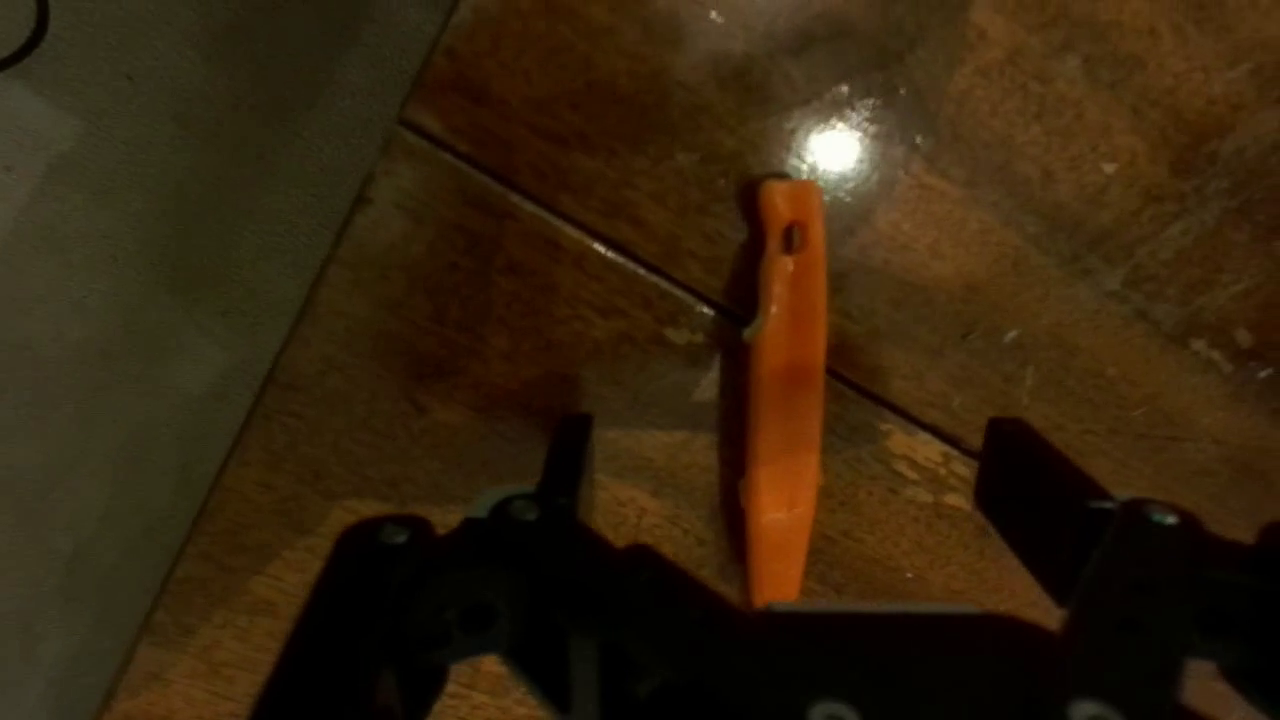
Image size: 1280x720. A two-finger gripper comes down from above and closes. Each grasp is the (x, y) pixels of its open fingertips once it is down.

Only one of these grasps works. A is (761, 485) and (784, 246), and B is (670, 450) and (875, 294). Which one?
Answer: B

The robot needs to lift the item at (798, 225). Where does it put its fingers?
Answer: [[690, 404], [848, 388]]

